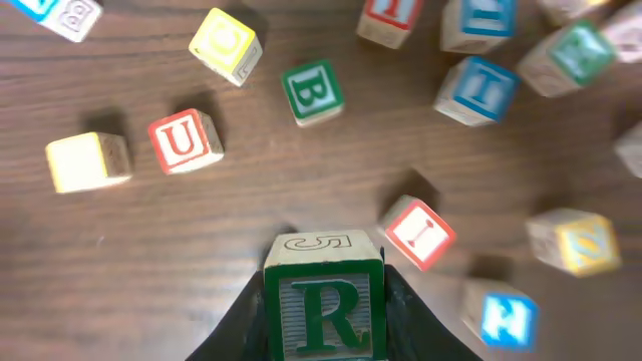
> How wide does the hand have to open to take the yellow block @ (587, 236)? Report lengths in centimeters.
3.3 cm
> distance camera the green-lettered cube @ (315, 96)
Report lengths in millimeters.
193 mm
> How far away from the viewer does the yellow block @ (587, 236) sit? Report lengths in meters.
0.197 m
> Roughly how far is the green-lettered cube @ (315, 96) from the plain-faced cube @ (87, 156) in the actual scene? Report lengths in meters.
0.140 m
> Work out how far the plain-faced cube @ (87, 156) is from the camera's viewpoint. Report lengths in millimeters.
191 mm
